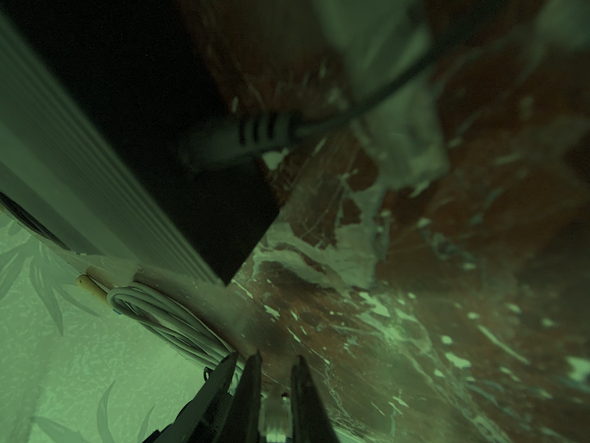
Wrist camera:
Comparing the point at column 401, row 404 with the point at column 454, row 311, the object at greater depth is the point at column 401, row 404.
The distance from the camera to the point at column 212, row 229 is 5.6 centimetres.
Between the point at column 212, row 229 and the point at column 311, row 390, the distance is 5.4 centimetres.
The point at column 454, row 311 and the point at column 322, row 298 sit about 4.4 centimetres from each other.
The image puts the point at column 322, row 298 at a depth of 10.1 centimetres.
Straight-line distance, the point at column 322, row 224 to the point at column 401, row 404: 12.4 centimetres.
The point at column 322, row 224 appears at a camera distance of 7.3 centimetres.
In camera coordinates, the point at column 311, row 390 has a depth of 7.4 centimetres.
